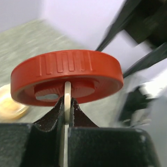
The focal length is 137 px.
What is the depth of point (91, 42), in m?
0.872
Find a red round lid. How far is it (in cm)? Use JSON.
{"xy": [68, 74], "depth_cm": 9.6}
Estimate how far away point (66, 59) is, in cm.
10.0
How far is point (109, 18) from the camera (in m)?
0.736
